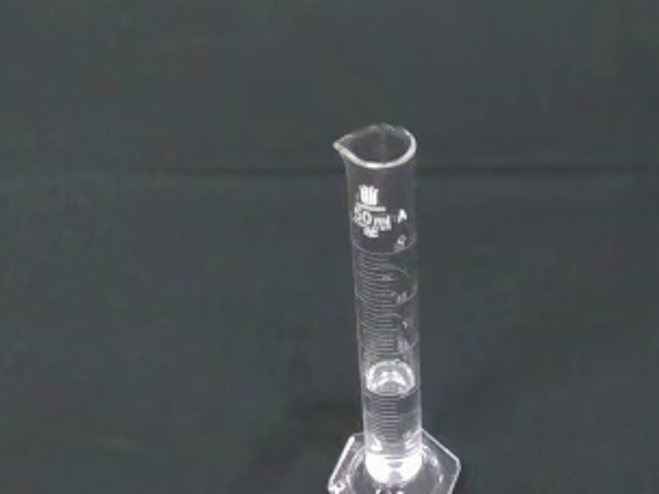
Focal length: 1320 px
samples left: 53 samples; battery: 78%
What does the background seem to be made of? It seems to be made of dark fabric.
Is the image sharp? No, it's a bit blurry.
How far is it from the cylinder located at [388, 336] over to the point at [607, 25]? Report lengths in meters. 0.452
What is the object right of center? It is a clear graduated measuring cylinder with a spout.
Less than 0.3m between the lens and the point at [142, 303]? no
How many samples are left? 53 samples
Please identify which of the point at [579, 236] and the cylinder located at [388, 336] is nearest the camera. cylinder located at [388, 336]
